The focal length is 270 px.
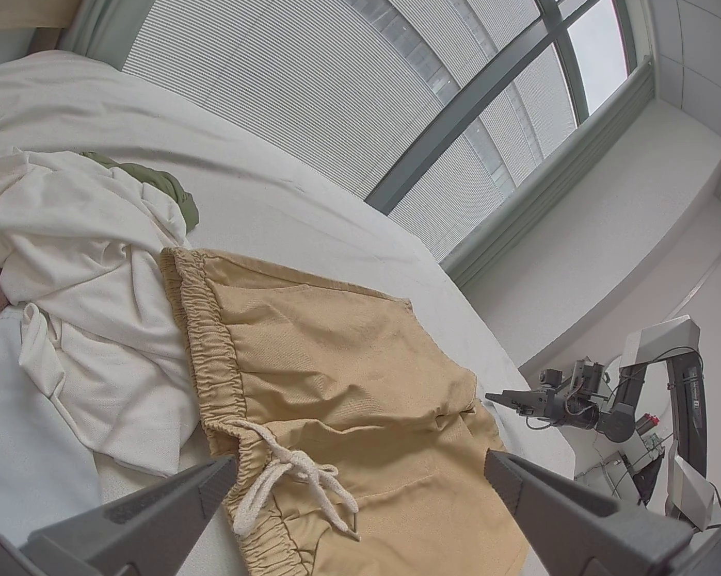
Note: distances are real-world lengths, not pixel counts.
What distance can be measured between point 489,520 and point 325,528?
25.3 centimetres

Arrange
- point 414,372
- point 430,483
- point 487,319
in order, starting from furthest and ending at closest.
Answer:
1. point 487,319
2. point 414,372
3. point 430,483

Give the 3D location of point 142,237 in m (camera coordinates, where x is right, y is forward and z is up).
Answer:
(-0.158, 0.162, 0.042)

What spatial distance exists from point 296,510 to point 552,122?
2.275 m

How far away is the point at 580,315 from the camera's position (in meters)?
1.585

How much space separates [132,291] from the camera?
5.58 inches

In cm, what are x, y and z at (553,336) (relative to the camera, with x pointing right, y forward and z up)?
(140.1, 167.6, -31.8)

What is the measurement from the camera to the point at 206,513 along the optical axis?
2.26 inches

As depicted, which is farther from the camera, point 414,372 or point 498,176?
point 498,176

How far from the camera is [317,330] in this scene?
0.271 metres

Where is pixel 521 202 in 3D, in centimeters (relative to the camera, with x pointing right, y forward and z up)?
(111.9, 169.8, 61.9)

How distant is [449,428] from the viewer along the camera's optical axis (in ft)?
1.021

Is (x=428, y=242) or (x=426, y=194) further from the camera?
(x=428, y=242)

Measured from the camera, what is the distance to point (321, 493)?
0.439 feet

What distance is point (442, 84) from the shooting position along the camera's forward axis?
3.957 ft

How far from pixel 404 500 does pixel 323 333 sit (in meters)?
0.187

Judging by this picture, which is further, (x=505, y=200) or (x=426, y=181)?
(x=505, y=200)

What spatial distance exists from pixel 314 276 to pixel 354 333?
0.321 feet

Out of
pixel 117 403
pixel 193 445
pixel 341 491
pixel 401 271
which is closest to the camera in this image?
pixel 117 403

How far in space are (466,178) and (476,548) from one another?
1.748 meters

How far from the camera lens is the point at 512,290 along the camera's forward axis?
1.935m

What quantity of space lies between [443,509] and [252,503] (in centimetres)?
21.8

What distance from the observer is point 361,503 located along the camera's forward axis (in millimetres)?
173
